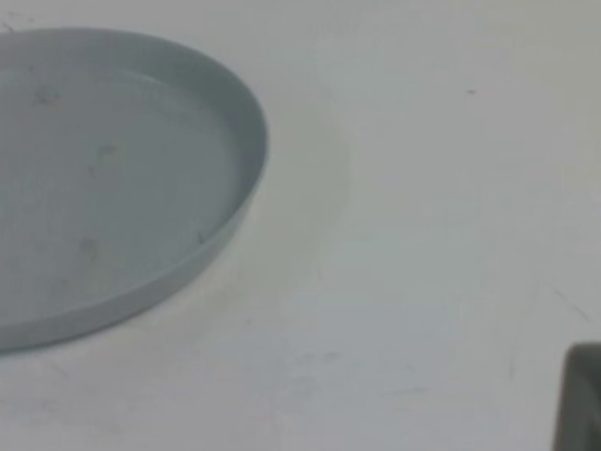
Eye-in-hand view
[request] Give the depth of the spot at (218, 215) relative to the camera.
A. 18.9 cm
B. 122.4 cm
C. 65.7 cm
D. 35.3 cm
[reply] D. 35.3 cm
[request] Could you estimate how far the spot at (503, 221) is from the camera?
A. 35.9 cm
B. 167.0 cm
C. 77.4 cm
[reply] A. 35.9 cm
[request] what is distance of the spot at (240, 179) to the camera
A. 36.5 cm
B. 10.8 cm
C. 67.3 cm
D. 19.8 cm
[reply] A. 36.5 cm
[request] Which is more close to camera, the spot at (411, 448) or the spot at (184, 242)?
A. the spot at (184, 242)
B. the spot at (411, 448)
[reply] B. the spot at (411, 448)
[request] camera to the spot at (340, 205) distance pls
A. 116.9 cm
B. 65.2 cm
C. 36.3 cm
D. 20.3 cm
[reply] C. 36.3 cm
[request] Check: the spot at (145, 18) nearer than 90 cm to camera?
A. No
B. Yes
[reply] B. Yes
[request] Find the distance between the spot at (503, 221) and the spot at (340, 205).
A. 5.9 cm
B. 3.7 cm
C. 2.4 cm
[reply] A. 5.9 cm
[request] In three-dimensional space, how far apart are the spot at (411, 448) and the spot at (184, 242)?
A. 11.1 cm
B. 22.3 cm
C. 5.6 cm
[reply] A. 11.1 cm
